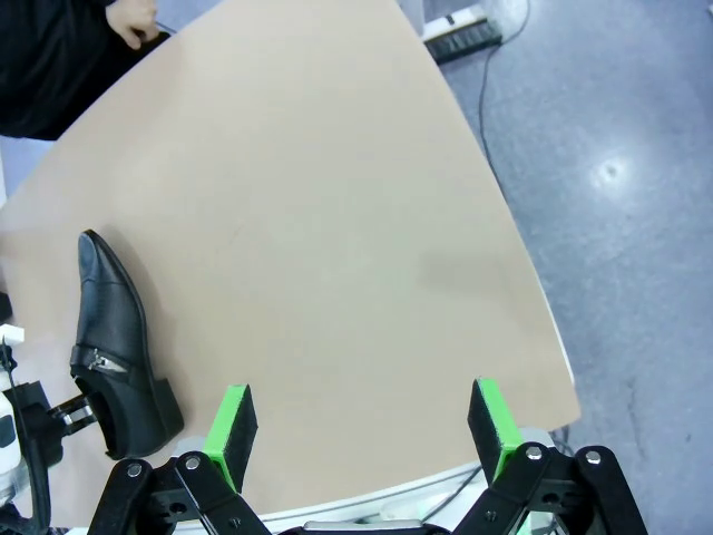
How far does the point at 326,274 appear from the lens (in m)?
0.396

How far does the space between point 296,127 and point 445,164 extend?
152 millimetres

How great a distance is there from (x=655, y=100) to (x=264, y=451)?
1.530m

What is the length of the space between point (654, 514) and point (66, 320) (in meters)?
2.020

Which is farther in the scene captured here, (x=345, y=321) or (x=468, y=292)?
(x=345, y=321)

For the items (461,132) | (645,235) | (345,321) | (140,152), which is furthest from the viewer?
(645,235)

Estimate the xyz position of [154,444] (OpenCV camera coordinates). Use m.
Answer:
(-0.235, 0.195, 0.402)

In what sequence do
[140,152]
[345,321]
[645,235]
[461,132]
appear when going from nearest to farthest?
[461,132] < [345,321] < [140,152] < [645,235]

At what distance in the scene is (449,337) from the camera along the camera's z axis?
37.8 cm

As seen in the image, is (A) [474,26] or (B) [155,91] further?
(A) [474,26]

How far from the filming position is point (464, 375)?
1.242 ft

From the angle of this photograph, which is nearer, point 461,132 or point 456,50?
point 461,132

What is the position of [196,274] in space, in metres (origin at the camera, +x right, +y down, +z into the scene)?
(-0.178, -0.002, 0.427)

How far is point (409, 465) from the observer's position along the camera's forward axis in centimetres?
40.0

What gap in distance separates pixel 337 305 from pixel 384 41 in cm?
27.2

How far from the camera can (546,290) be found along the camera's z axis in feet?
3.905

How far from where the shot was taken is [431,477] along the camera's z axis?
0.397 meters

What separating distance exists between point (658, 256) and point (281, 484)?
4.335 ft

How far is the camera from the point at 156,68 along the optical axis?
0.414 m

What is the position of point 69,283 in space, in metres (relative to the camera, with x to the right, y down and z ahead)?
(-0.409, 0.011, 0.476)

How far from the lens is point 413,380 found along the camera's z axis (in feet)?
1.278

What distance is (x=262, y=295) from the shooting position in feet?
1.354

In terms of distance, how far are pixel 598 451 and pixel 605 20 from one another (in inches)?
62.37
